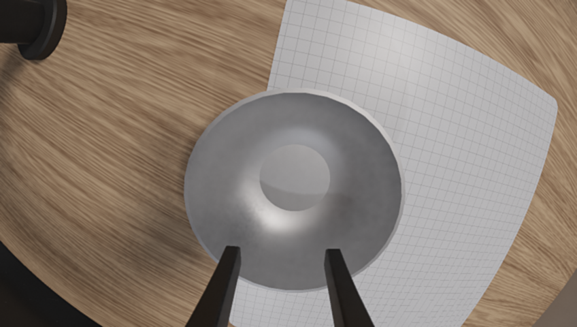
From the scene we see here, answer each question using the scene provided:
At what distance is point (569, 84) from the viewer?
200 mm

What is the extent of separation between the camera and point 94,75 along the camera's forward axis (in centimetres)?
21.7

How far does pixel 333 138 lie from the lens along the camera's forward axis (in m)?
0.22

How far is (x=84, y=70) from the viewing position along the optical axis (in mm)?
215

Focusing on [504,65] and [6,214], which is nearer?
[504,65]

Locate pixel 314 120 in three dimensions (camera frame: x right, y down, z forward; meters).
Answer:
(0.021, -0.034, 0.209)

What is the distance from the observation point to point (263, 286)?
20.0 cm

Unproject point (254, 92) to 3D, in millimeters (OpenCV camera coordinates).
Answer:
(-29, -60, 222)

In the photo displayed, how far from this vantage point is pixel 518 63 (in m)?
0.20

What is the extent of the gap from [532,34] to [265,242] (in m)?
0.38

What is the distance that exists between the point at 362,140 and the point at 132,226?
0.26 m

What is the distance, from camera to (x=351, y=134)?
20.4cm

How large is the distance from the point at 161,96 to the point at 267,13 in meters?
0.12

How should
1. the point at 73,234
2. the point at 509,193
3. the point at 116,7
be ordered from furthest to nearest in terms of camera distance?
the point at 73,234
the point at 509,193
the point at 116,7

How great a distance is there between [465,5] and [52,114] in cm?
46.7

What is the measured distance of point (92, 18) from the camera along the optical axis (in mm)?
200

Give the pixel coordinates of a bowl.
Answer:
(294,187)

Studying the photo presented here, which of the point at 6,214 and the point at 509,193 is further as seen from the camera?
the point at 6,214
